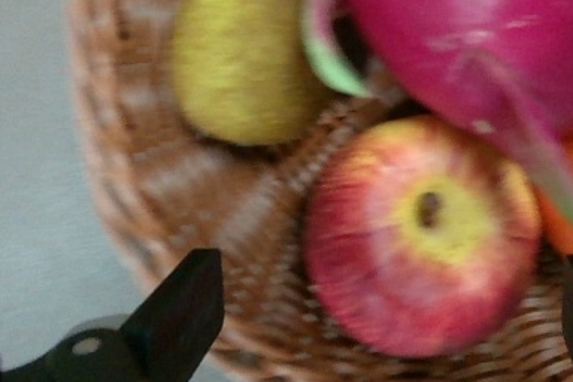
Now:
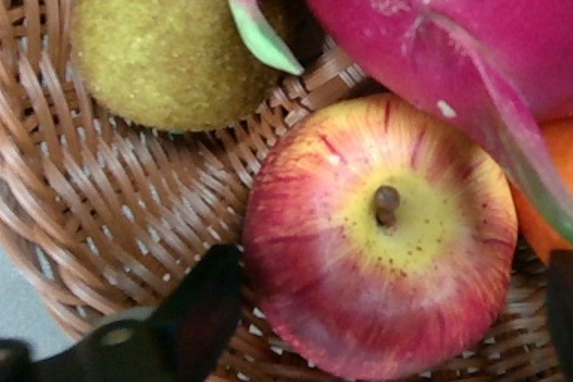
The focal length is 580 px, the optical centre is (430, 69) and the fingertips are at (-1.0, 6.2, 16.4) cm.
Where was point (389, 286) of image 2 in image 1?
[434, 275]
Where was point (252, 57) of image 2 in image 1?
[318, 83]
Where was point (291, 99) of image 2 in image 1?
[337, 118]
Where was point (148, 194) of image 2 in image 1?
[222, 198]
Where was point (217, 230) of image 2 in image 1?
[273, 231]
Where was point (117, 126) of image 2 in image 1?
[199, 139]
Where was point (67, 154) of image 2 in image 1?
[161, 162]
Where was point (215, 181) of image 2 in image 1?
[270, 189]
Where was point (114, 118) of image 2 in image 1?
[197, 133]
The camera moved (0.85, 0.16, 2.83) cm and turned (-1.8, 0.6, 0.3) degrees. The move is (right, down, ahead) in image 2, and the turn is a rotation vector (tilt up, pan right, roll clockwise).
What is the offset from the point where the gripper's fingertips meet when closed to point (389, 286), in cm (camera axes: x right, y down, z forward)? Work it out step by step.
In image 1: (434, 275)
Lens distortion: small
Corrected for the turn = (434, 275) rotated by (1.8, -0.6, -0.3) degrees = (429, 255)
Shift in x = 429 − 389 = 40 px
Pixels from centre = 429 − 430 = -1 px
Depth = (focal length × move right − pixels from centre × move ahead) ÷ shift = (580 × 0.85 − (-1) × 2.83) ÷ 40 = (493 − (-2.83)) ÷ 40 = 495.83 ÷ 40 = 12.4 cm
Right of the camera = (x − centre x) × depth ÷ focal length = (389 − 430) × 12.4 ÷ 580 = -0.9 cm
Down from the camera = (y − centre y) × depth ÷ focal length = (286 − 69) × 12.4 ÷ 580 = 4.6 cm
Offset = (right, down, depth) − fingertips = (-0.9, 4.6, 12.4) − (-1.0, 6.2, 16.4) = (0.1, -1.6, -4.0) cm
Between the fingers? no
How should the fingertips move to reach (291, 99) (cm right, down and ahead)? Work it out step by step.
In image 1: (337, 118)
Lens distortion: small
Corrected for the turn = (337, 118) rotated by (1.8, -0.6, -0.3) degrees = (331, 100)
Shift in x = 331 − 291 = 40 px
Pixels from centre = 331 − 430 = -99 px
Depth = (focal length × move right − pixels from centre × move ahead) ÷ shift = (580 × 0.85 − (-99) × 2.83) ÷ 40 = (493 − (-280.17)) ÷ 40 = 773.17 ÷ 40 = 19.3 cm
Right of the camera = (x − centre x) × depth ÷ focal length = (291 − 430) × 19.3 ÷ 580 = -4.6 cm
Down from the camera = (y − centre y) × depth ÷ focal length = (99 − 69) × 19.3 ÷ 580 = 1.0 cm
Offset = (right, down, depth) − fingertips = (-4.6, 1.0, 19.3) − (-1.0, 6.2, 16.4) = (-3.6, -5.2, 2.9) cm
Between the fingers? no
